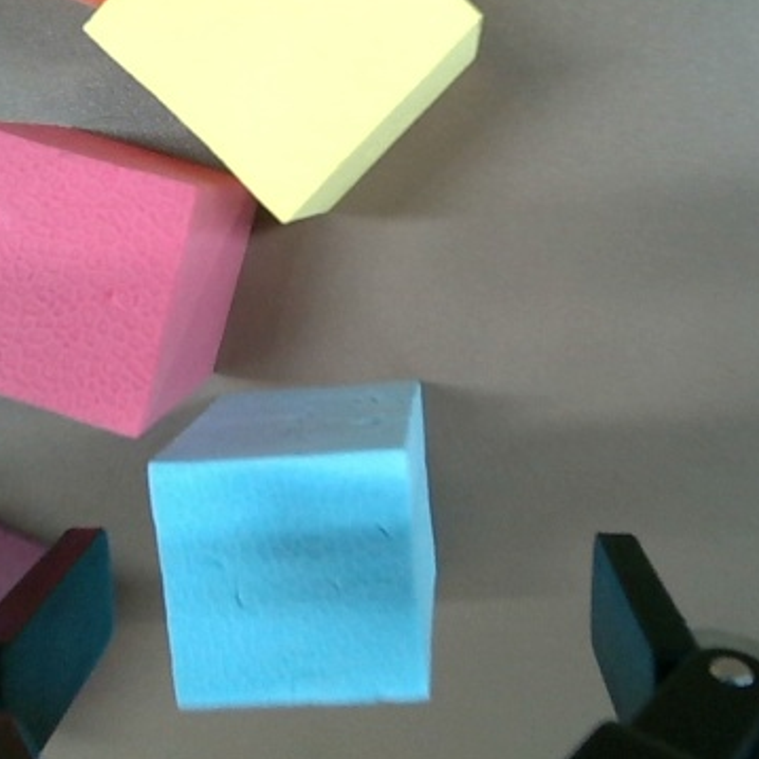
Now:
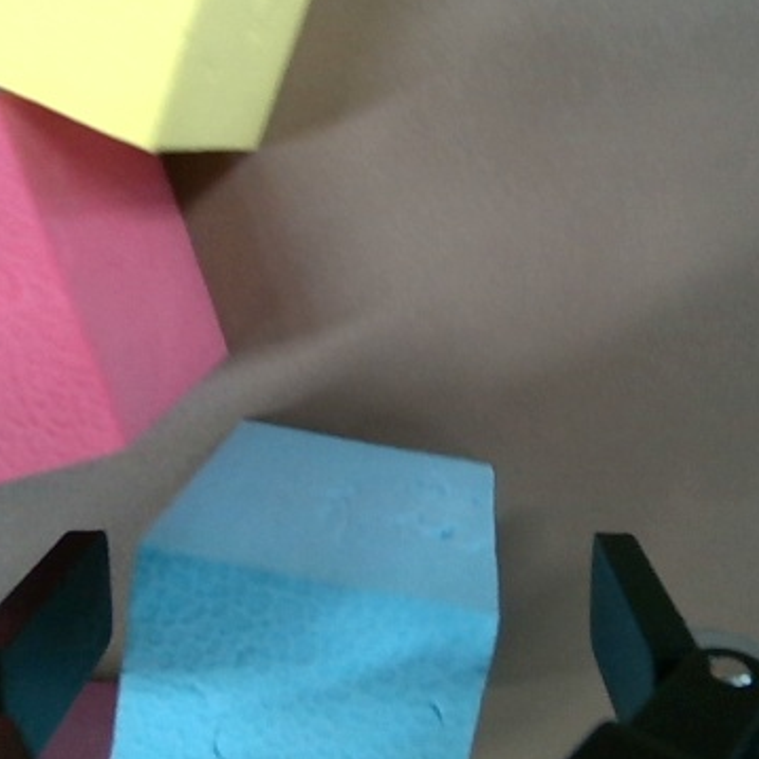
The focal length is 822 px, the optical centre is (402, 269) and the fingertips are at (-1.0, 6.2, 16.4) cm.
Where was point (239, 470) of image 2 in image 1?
[225, 417]
